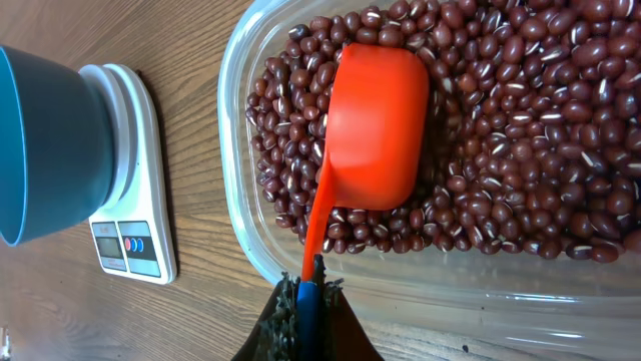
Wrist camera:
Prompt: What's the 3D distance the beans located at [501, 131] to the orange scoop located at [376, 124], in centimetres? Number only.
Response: 4.9

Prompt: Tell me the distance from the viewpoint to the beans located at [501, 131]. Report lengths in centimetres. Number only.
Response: 11.5

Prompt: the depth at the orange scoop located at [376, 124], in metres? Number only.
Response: 0.102

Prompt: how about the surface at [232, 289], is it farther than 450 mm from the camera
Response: No

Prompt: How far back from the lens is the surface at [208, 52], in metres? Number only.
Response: 0.261

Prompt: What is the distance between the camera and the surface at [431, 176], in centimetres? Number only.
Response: 12.4

